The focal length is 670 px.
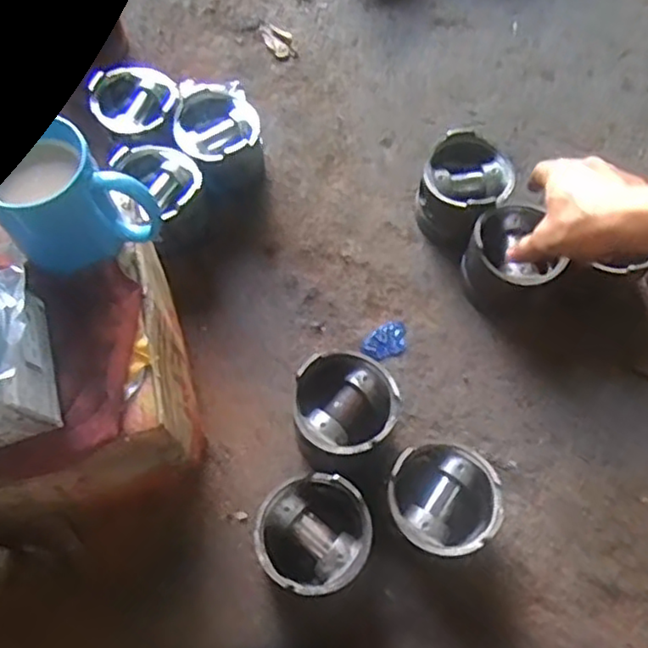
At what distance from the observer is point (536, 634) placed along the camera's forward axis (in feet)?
1.920

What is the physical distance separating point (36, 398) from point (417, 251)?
1.451ft

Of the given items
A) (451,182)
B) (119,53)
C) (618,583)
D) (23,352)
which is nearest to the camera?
(23,352)

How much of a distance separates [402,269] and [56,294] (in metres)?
0.370

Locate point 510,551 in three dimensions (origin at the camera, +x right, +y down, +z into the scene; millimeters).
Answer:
(170, 208, 610)

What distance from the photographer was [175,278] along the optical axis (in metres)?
0.710

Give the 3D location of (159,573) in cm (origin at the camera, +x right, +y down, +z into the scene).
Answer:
(-14.8, 22.6, 60.2)

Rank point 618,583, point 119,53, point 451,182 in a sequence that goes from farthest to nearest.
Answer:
point 119,53 > point 451,182 > point 618,583

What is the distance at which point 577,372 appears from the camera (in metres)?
0.684

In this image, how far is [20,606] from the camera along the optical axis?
58.4cm

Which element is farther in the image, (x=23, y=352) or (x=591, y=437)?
(x=591, y=437)

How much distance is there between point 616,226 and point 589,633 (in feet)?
1.178

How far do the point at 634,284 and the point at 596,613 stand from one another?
0.338 metres

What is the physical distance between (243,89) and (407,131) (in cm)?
21.2

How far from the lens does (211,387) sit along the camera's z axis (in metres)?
0.671

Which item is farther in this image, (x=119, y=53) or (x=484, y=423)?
(x=119, y=53)

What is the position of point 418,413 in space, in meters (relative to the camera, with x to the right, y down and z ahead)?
(0.093, 0.088, 0.658)

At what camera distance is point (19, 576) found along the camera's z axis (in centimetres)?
59.0

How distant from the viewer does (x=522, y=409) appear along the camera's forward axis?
2.189 ft

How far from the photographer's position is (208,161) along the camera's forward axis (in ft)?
2.309

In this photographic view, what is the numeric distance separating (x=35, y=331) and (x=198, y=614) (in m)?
0.293

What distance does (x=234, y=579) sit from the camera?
598 millimetres

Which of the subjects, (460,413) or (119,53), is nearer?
(460,413)
